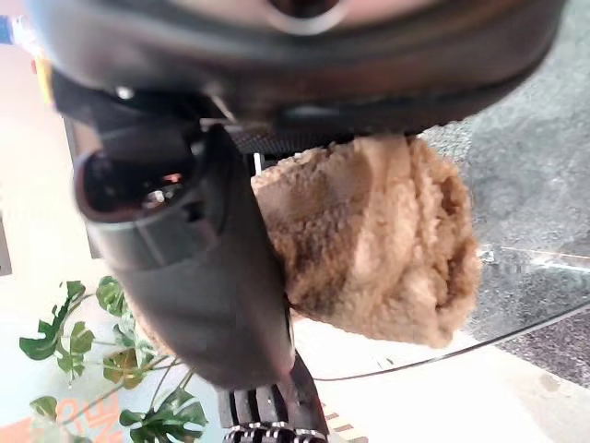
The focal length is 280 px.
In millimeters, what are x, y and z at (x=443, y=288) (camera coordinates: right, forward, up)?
(45, 84, -17)

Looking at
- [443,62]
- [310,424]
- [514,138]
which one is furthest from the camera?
[514,138]

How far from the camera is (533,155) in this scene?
413 mm

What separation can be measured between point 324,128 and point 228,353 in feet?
0.221

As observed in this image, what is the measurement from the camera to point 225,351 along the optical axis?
0.081 m

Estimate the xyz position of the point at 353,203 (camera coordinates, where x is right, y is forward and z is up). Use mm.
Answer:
(17, 78, 8)

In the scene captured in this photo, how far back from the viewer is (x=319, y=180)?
0.082 m

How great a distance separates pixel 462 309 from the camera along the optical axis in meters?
0.084

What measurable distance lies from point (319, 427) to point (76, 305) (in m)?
1.111

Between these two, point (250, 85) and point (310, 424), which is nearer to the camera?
point (250, 85)

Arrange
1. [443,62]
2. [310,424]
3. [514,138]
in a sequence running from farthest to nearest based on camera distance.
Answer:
[514,138], [310,424], [443,62]

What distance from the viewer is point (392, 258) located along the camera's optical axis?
7.7cm

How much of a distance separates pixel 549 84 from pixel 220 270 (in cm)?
54.0

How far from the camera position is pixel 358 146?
0.251 feet

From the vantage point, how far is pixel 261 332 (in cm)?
8.1

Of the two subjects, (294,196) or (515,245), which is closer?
(294,196)

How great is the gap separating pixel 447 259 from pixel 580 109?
472mm

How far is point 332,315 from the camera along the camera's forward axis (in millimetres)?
83

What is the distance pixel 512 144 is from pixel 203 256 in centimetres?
53.4

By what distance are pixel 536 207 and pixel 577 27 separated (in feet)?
0.794

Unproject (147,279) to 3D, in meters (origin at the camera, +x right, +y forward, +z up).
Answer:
(-0.032, 0.061, -0.011)

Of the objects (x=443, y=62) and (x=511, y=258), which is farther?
(x=511, y=258)

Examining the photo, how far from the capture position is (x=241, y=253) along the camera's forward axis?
2.64 inches
